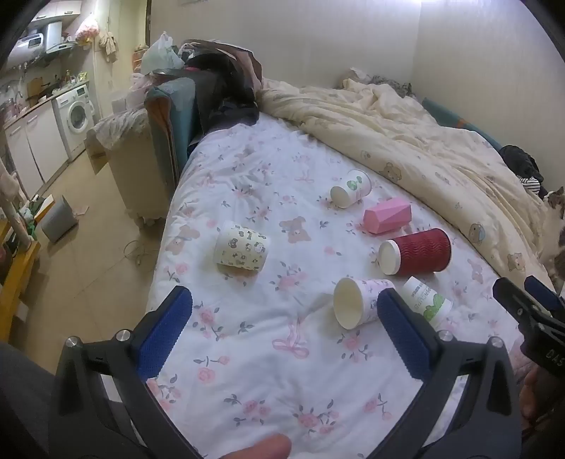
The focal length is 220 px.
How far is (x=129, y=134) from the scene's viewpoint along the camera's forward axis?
0.543 meters

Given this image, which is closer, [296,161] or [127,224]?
[296,161]

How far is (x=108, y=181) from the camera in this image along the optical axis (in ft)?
3.953

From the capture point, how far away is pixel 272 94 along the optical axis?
0.832 meters

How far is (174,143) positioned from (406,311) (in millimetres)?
529

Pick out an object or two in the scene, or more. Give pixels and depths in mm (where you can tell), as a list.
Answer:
- floral bed sheet (254, 353): 228 mm
- pink-patterned cup (360, 302): 237 mm
- pink faceted cup (387, 215): 390 mm
- red ribbed cup (417, 251): 306 mm
- cream quilt (406, 131): 763 mm
- tiled floor (88, 247)

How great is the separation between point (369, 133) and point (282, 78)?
3.414 ft

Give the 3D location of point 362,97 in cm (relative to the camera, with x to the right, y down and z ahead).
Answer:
(46.1, -76.2, 105.9)

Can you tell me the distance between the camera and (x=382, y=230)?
40.0cm

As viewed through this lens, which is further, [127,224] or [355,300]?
[127,224]

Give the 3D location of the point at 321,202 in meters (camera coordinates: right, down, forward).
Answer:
(0.081, -0.054, 0.460)

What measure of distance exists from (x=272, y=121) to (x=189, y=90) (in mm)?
406

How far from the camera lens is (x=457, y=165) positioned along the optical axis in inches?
23.00

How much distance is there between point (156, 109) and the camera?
0.365 metres

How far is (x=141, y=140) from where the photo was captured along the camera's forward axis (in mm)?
568

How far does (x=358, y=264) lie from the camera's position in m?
0.350

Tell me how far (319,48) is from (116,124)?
1378 mm
